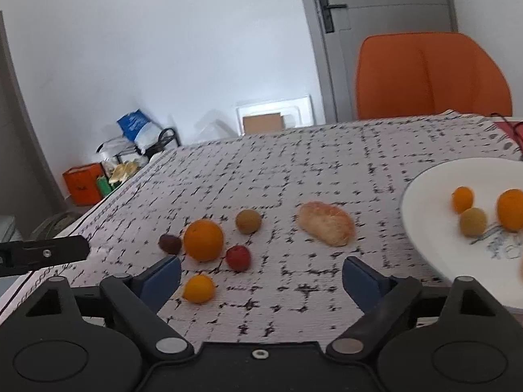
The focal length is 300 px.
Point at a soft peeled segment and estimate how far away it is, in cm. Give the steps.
Position in the image: (327, 224)
Opposite edges: (318, 240), (337, 206)
Size in pixels = √((337 - 318)² + (240 - 206)²) = 39 px
Actual size ≈ 3.8 cm
Depth = focal length × actual size / size in pixels = 300 × 3.8 / 39 = 29.2 cm
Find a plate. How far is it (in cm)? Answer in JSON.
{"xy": [417, 200], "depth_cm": 24.4}
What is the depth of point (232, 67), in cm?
172.1
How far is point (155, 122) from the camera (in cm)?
201.6
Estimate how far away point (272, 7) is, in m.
1.49
